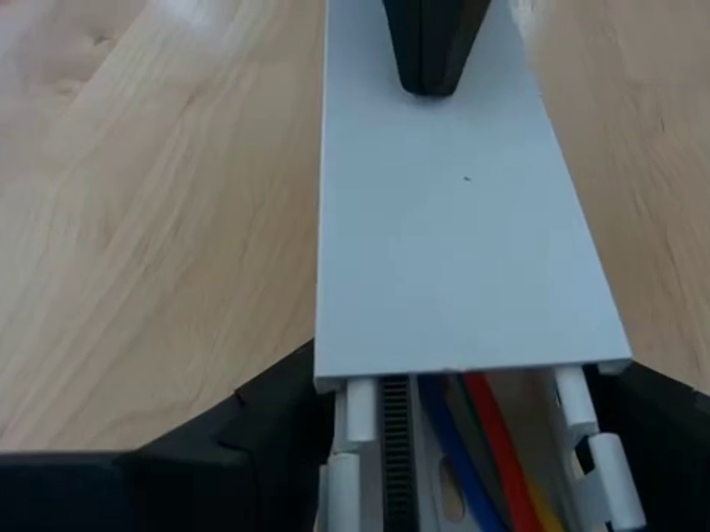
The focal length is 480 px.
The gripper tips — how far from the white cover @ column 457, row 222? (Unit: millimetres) About 34 millimetres.
